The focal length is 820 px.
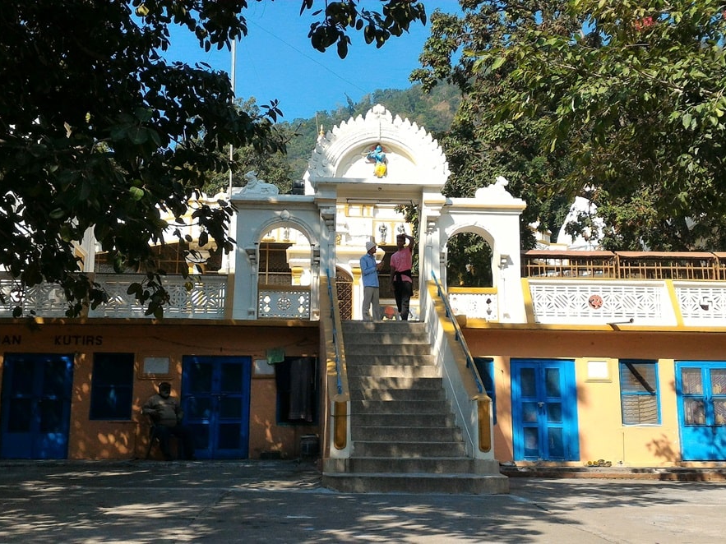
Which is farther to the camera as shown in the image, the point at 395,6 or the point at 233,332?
the point at 233,332

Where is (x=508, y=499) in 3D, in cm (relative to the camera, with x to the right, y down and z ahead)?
(166, 259, 928)

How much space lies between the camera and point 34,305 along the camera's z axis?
14.3m

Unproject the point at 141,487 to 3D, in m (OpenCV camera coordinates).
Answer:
(-2.70, 2.64, 10.04)

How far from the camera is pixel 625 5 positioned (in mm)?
10531

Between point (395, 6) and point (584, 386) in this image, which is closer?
point (395, 6)

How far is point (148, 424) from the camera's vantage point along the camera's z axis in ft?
47.2

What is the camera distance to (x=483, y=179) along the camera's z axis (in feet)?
65.0

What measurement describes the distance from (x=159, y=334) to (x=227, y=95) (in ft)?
19.3

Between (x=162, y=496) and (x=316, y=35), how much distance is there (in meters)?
5.35

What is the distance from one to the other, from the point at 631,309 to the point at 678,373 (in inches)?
61.2

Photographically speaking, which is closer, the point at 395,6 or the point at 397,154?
the point at 395,6

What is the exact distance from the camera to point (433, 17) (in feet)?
67.0

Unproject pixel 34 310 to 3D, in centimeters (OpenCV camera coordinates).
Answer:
(-567, 66, 1425)

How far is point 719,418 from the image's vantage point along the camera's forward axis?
14.8 metres

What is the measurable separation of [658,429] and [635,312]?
2.16 meters

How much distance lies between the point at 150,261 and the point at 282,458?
5.94 m

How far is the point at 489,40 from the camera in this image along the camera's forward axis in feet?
66.9

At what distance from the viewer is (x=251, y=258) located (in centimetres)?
1470

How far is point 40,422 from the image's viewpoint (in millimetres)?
14396

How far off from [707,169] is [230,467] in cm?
840
